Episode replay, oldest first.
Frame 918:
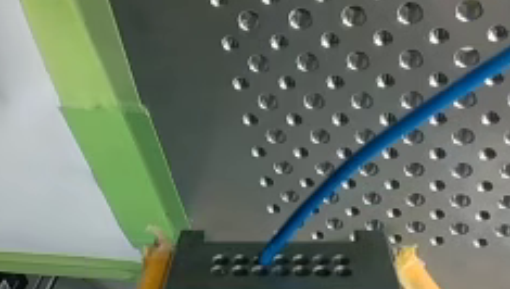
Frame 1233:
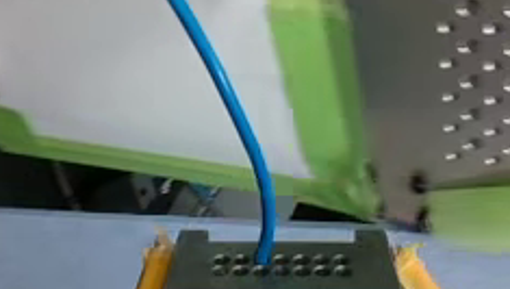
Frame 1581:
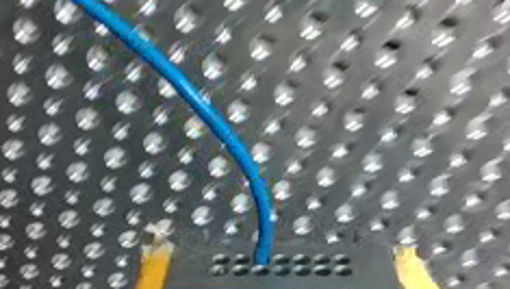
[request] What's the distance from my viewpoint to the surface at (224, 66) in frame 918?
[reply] approximately 273 mm
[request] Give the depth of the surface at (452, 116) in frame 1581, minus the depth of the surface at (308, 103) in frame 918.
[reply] -40 mm
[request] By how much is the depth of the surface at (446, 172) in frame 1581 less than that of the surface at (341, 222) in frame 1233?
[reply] 184 mm
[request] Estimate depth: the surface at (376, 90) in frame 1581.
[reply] approximately 241 mm
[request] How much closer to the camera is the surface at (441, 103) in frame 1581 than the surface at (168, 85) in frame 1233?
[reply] 179 mm
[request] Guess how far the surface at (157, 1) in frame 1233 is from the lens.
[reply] approximately 371 mm
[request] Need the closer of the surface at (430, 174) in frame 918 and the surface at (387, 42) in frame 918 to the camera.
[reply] the surface at (387, 42) in frame 918
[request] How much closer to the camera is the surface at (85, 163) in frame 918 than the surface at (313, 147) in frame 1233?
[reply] 59 mm
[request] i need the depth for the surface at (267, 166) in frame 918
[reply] approximately 310 mm
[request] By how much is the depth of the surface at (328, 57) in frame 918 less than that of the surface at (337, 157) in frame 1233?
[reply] 135 mm
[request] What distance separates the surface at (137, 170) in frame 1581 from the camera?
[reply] approximately 277 mm
